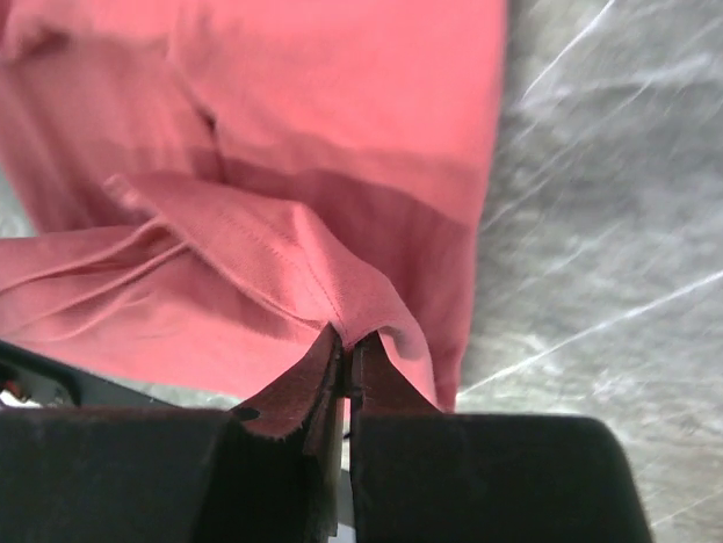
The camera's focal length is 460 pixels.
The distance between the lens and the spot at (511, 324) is 21.4 centimetres.
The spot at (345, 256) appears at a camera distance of 15.5 centimetres.
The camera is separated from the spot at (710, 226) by 15.6 centimetres.
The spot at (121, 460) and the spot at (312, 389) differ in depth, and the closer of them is the spot at (121, 460).
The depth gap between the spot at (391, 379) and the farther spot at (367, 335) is 3.2 centimetres.
